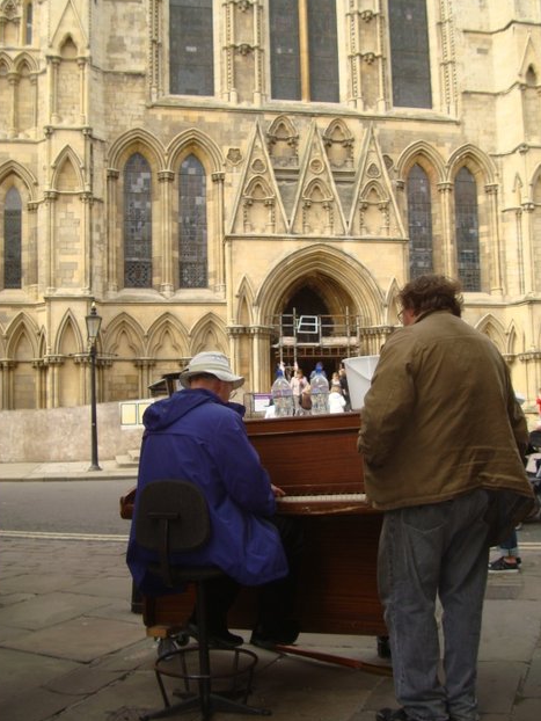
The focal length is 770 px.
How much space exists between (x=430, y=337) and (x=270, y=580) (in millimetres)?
1265

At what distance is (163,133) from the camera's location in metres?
24.4

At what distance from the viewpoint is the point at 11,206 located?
24.2 m

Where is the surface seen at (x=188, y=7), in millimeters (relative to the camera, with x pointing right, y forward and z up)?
(-2677, 25268, 11483)

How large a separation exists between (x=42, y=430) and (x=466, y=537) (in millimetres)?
17483

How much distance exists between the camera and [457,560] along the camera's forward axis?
325 centimetres

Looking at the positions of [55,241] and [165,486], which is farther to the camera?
[55,241]

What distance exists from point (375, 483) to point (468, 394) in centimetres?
54

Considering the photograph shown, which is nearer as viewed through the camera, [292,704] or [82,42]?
[292,704]

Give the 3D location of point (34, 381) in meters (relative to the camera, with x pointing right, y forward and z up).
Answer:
(-7.12, 23.30, -0.65)

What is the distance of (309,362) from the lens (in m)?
25.1

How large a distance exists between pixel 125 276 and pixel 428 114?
11447 millimetres

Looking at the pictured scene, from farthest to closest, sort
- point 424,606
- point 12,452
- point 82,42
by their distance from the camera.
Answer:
point 82,42 > point 12,452 > point 424,606

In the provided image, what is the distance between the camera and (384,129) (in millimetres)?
25493

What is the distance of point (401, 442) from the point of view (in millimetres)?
3211

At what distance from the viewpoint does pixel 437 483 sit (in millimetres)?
3127

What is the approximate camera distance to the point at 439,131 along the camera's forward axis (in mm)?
25931

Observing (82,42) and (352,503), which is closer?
(352,503)

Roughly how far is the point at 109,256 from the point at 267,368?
5924mm

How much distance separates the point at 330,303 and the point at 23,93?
11.7 metres

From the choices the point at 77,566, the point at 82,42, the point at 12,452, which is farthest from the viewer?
the point at 82,42

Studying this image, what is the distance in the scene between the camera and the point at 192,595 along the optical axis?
445 cm

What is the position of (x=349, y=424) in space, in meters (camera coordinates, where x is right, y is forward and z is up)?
(0.40, 3.88, -0.32)
